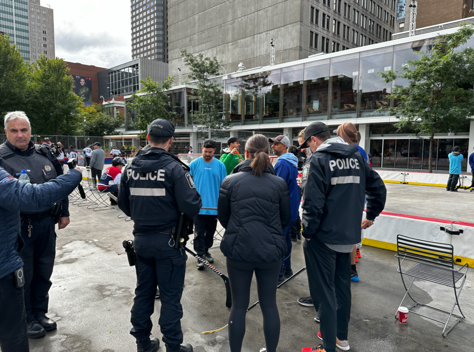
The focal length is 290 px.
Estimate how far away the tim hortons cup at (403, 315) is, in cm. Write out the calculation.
Edge pixels: (403, 306), (401, 323)
True size: about 17.8 cm
Size in pixels = sqrt((403 - 401)^2 + (323 - 306)^2) = 17 px
Depth = focal length * true size / size in pixels = 290 * 17.8 / 17 = 303.6 cm
